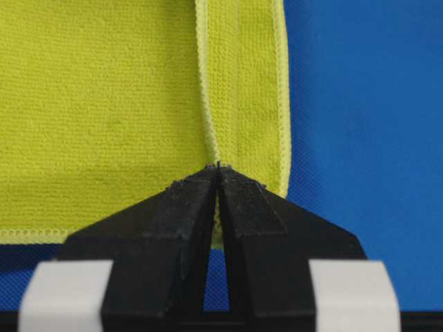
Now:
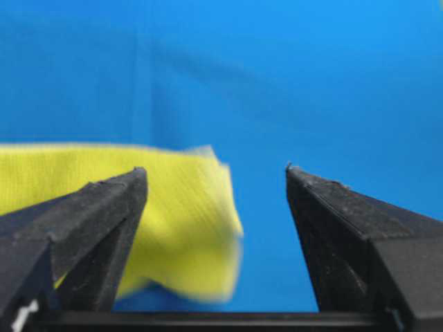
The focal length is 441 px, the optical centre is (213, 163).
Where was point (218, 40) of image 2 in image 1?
out of view
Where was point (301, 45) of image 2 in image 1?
out of view
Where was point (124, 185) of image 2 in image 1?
on the gripper
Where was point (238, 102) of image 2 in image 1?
out of view
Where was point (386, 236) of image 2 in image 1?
on the gripper
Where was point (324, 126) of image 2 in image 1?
out of view
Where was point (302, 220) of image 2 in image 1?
on the gripper
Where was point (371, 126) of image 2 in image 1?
out of view
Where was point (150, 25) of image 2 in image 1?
out of view
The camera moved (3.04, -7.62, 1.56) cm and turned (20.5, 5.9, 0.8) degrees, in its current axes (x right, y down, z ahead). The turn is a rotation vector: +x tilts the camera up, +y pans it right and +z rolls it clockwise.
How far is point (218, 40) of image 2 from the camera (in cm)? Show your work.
Match in image 1: out of view, so can't triangulate
Depth by eye ≈ 32.2 cm
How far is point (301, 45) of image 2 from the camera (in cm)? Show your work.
Match in image 1: out of view, so can't triangulate
Depth by eye ≈ 33.3 cm
